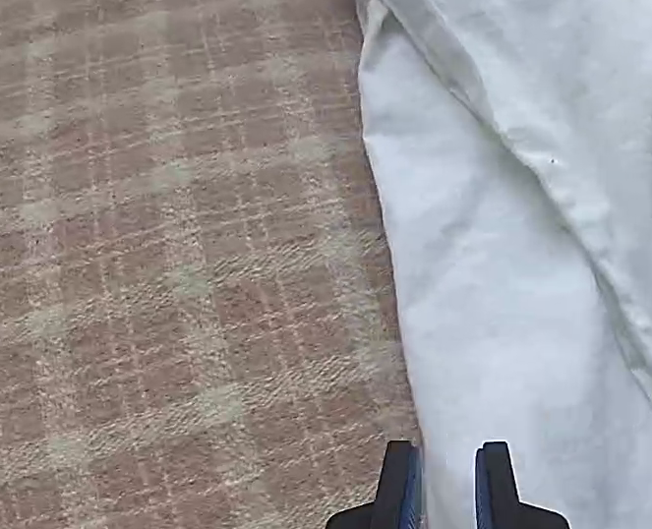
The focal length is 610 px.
Q1. what depth is the spot located at <562, 127> at
No need to be exact.
A1. approx. 207 mm

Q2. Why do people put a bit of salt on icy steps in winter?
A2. Salt lowers the freezing point of water, which helps melt the ice and makes the steps less slippery.

Q3. Please report the distance between the lens and the spot at <345, 32>. No need to be exact.
A3. approx. 236 mm

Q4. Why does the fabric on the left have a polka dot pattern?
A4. It doesn't have polka dots; it has a plaid pattern of crossing pale bands.

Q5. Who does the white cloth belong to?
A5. The photo can't tell me who owns the white cloth.

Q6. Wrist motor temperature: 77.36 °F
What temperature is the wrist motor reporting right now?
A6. The wrist motor is reporting 77.36 °F.

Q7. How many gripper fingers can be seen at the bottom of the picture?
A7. Two

